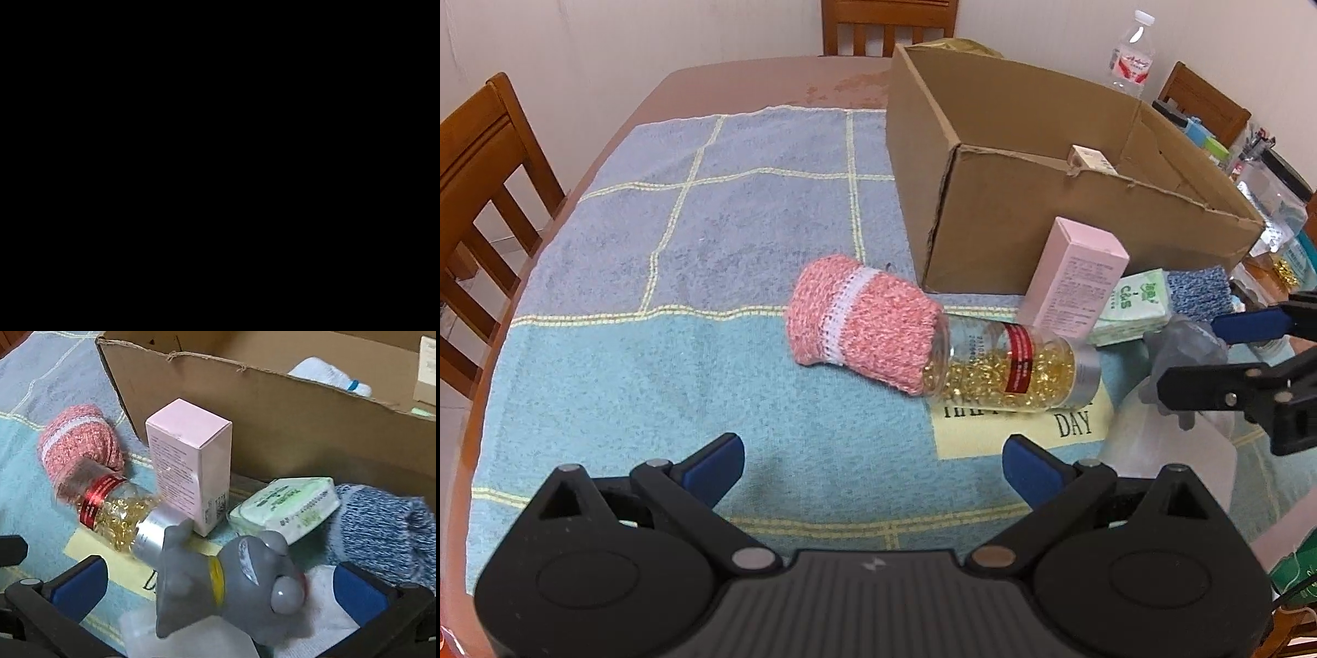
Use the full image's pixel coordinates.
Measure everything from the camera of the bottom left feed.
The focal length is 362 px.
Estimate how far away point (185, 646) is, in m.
0.160
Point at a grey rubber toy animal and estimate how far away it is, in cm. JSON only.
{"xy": [234, 583], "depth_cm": 14.5}
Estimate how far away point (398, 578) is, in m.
0.153
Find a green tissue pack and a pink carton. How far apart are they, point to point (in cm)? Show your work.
Green tissue pack: pixel (287, 505), depth ≈ 18.4 cm
Pink carton: pixel (190, 461), depth ≈ 18.9 cm
Offset across the image ≈ 5.5 cm
Depth offset = 18.9 − 18.4 = 0.5 cm
Straight-line distance = √(offset across the image² + depth offset²) = √(5.5² + 0.5²) = 5.5 cm
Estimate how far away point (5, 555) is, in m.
0.171
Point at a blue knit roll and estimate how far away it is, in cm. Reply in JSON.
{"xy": [384, 534], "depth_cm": 16.0}
